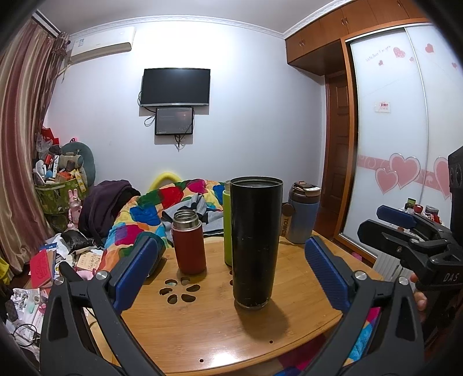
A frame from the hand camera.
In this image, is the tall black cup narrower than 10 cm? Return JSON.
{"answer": true}
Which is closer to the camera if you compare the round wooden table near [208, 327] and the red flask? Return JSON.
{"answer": "round wooden table"}
